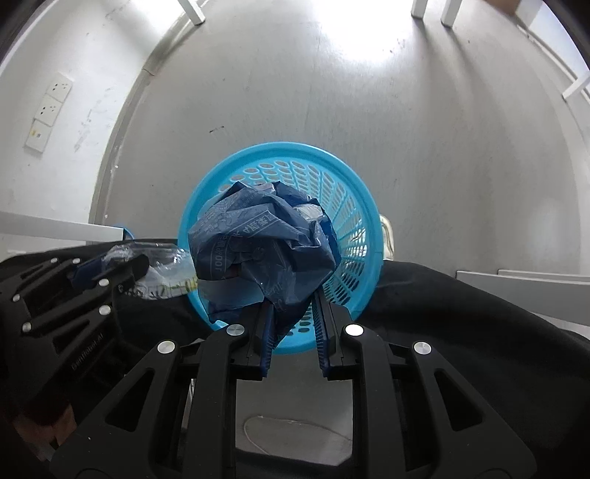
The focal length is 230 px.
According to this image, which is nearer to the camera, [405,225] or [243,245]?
[243,245]

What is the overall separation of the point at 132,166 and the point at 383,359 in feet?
2.83

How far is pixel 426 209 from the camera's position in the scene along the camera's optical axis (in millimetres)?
473

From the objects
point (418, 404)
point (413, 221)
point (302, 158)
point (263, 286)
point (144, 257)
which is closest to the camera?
point (418, 404)

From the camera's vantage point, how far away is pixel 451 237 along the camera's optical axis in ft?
1.50

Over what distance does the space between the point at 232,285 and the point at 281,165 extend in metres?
0.24

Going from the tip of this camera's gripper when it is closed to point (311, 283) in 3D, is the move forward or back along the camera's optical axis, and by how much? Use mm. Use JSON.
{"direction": "back", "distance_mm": 24}

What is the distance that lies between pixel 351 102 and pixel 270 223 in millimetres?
571

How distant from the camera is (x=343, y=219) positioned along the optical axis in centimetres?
37.3

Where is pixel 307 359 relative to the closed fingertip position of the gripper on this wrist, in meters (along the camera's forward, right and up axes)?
(0.355, 0.033, -0.267)

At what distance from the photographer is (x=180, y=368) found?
6.1 centimetres

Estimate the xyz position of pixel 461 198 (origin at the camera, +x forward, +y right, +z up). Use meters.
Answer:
(0.456, 0.431, 0.089)

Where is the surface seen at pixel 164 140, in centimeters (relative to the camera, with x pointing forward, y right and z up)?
(60.9, -42.0, 30.3)

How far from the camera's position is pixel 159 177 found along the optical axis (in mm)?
596

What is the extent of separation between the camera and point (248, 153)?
0.28 metres

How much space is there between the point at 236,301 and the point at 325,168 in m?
0.21

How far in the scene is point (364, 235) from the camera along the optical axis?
0.894ft

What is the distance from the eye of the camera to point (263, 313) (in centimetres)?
9.0

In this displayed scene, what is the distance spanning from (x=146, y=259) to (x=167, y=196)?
53.5cm

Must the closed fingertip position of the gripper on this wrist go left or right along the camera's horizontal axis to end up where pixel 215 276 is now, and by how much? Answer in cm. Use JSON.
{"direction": "left", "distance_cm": 3.8}

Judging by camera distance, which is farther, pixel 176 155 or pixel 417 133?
pixel 176 155

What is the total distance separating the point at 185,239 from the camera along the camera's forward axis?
0.29 m

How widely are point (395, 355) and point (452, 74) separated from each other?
2.857ft

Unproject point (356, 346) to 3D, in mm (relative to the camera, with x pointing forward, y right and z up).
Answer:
(71, 22, -40)

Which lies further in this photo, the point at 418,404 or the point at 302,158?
the point at 302,158

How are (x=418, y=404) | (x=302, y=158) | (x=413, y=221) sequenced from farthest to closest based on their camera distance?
1. (x=413, y=221)
2. (x=302, y=158)
3. (x=418, y=404)

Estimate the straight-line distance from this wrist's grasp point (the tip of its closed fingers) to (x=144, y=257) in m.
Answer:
0.11
